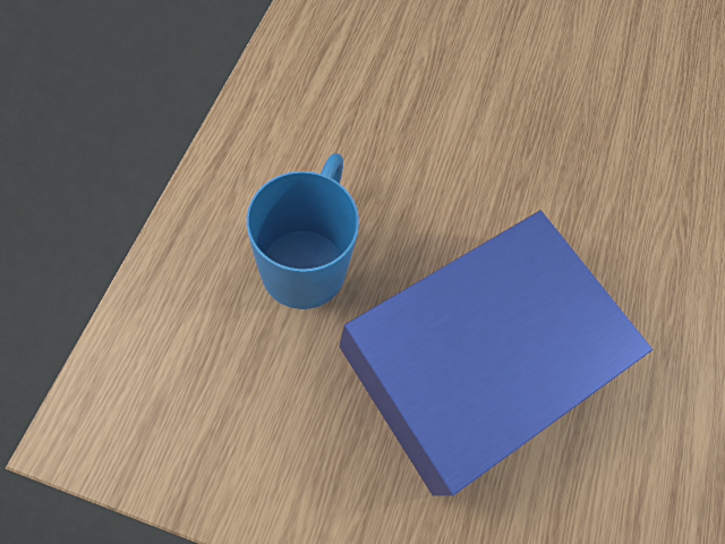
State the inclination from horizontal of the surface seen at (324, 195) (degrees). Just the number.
89
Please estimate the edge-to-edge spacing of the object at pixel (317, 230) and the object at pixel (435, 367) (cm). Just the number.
3.4
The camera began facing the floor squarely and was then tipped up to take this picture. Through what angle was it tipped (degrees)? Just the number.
22
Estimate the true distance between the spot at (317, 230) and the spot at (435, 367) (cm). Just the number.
16.0
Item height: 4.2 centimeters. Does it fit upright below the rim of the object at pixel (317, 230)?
Yes.
